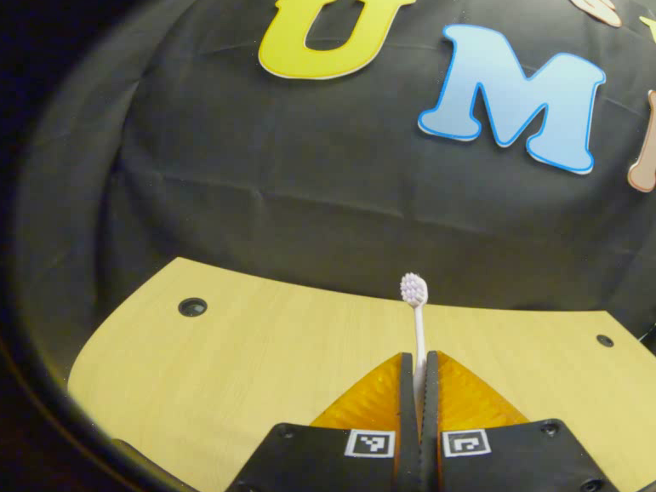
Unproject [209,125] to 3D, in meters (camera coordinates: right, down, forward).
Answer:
(-0.317, -0.318, 0.568)

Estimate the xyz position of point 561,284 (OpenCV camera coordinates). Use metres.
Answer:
(0.595, 0.125, 0.507)

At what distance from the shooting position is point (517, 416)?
2.46 inches

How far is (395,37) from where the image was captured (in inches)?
15.46

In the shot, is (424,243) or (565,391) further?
(424,243)

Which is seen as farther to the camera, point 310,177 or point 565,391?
point 310,177

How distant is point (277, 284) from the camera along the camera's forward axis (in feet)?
2.041

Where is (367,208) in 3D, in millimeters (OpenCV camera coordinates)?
(79, -89, 555)

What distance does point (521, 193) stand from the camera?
0.449 metres

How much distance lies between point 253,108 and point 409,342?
643 millimetres

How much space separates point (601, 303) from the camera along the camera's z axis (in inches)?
19.50

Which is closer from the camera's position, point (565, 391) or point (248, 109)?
point (565, 391)

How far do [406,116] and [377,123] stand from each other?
0.060 m

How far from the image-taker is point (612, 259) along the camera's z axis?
1.425 ft

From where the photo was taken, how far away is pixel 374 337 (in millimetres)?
474

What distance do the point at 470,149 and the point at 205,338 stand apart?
64.1cm

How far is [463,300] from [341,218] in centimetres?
36.9

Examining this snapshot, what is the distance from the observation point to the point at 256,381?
35.1 cm

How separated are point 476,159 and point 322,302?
46.8 centimetres

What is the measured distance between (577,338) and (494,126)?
0.614 meters

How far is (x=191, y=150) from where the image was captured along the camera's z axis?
0.602 meters
